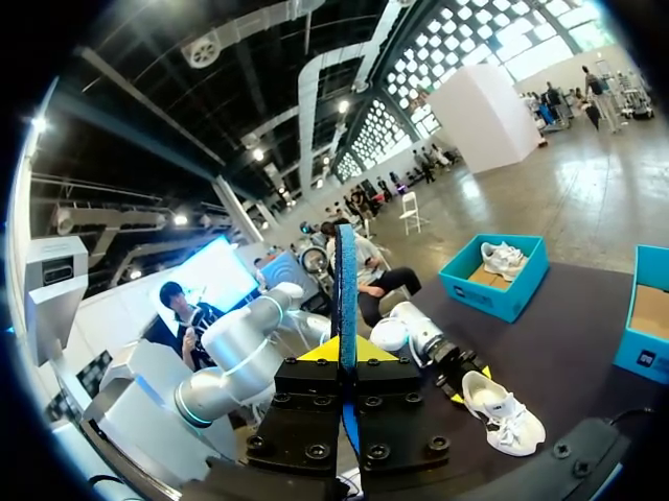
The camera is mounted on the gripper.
Less than 0.7 meters between the lens and the shoe located at <504, 412>?

Yes.

As seen in the photo, which lies farther from the camera: the spot at <514, 228> or the spot at <175, 164>?

spot at <175, 164>

From where this photo was taken, how far away is the spot at <270, 193> in m? No need to be exact.

7.4

From this vantage point, how far off is the spot at <203, 111> in m? No need to be exact.

3.3

